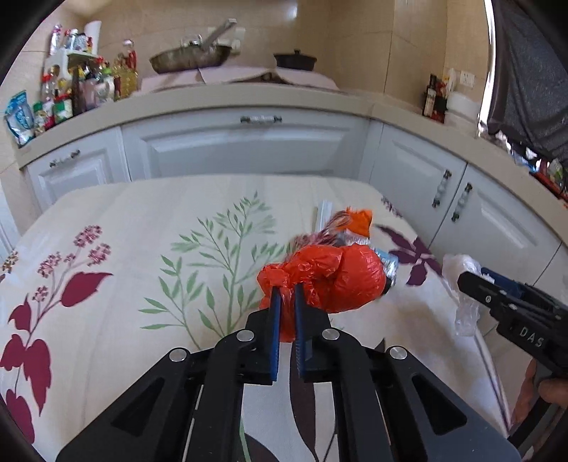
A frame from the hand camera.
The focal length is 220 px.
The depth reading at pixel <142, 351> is 13 cm.
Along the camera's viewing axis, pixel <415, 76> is 66 cm out.
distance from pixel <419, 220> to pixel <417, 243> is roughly 40 cm
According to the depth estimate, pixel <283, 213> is 31 cm from the camera.
